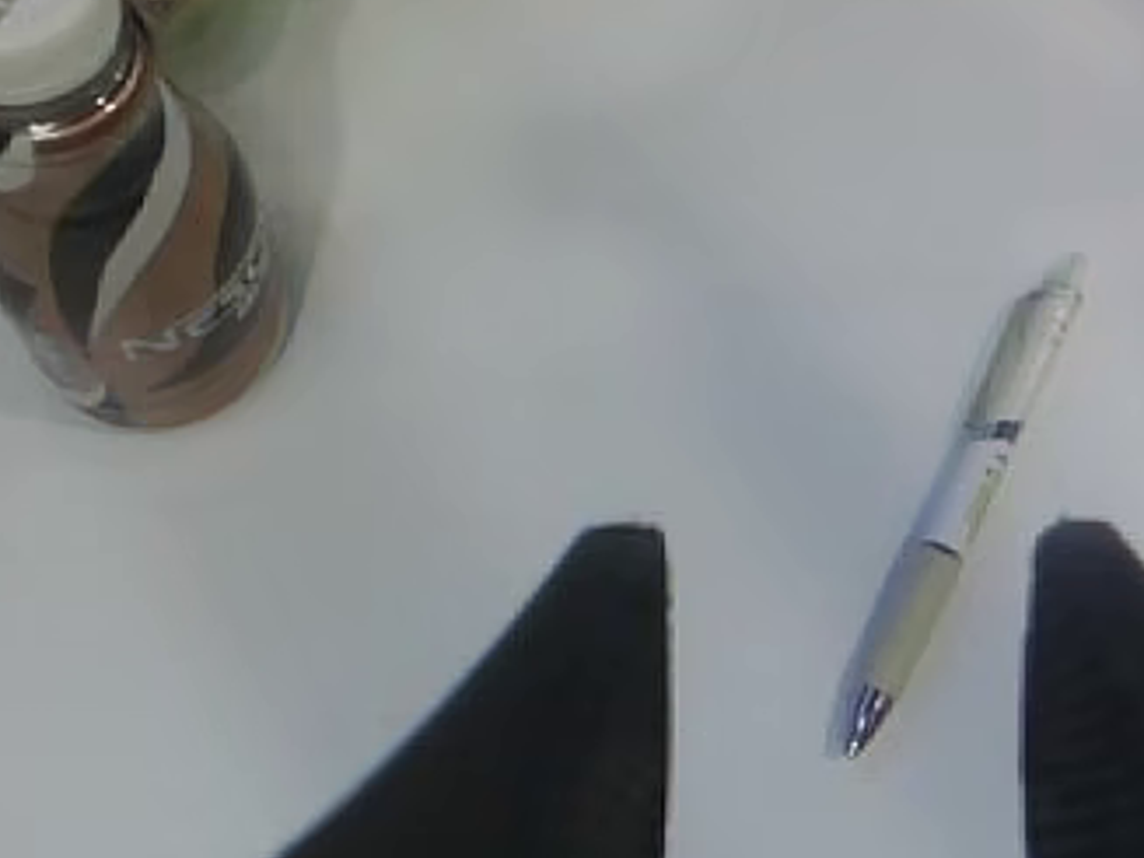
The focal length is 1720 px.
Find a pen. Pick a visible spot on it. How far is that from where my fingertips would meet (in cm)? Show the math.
Where the fingertips would meet: pixel (852, 648), depth ≈ 12.0 cm
Pen: pixel (946, 530), depth ≈ 43.6 cm
Ahead = object depth − fingertip depth = 43.6 − 12.0 = 31.6 cm
Right of the fingertips ≈ 3.0 cm
Down from the fingertips ≈ 5.3 cm
Total distance = √(ahead² + right² + down²) = √(31.6² + 3.0² + 5.3²) = 32.2 cm
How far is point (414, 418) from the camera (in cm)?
43.5
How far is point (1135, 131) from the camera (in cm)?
50.8
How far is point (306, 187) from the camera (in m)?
0.46
